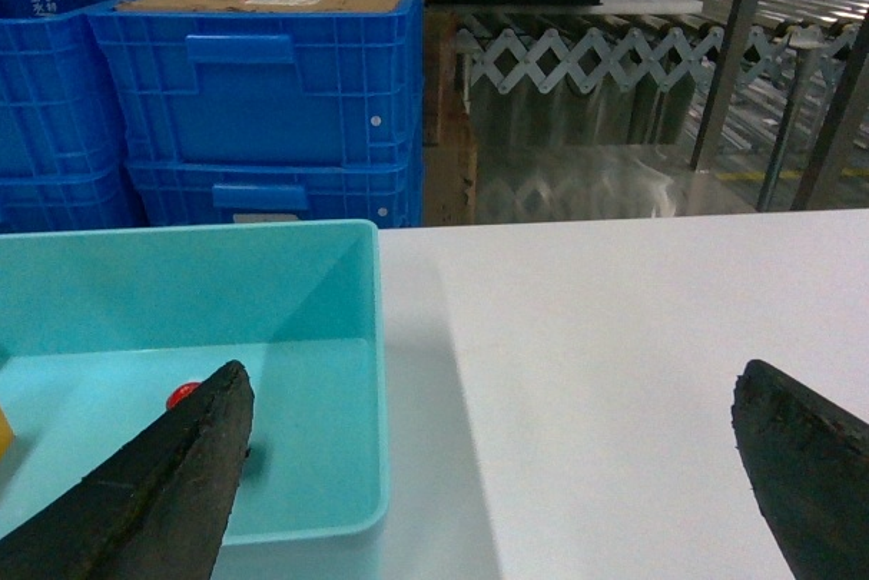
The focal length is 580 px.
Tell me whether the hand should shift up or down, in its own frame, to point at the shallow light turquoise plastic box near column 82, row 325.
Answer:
down
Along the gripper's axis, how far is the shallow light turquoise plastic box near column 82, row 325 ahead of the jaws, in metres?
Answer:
approximately 0.250 metres
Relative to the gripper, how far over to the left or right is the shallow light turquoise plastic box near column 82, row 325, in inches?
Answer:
left: 10.1 inches
